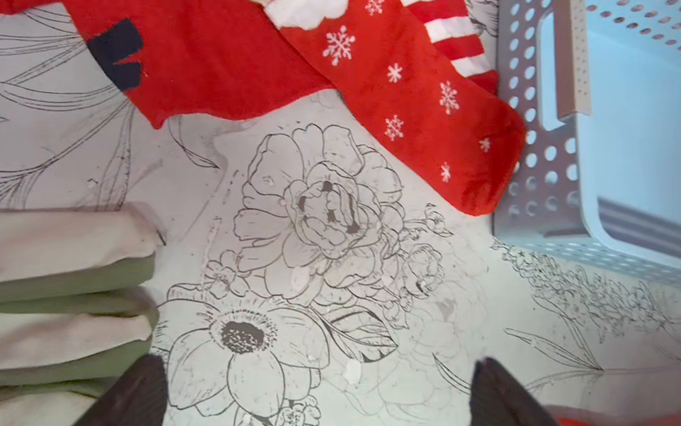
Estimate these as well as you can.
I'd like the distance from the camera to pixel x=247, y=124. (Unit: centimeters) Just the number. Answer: 24.6
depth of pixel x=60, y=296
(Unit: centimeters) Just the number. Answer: 19.5
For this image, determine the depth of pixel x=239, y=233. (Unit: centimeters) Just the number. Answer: 23.8
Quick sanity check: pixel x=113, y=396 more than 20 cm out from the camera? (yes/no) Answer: No.
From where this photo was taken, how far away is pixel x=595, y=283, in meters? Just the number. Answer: 0.326
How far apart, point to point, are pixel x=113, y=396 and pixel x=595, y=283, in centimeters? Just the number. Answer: 33.5
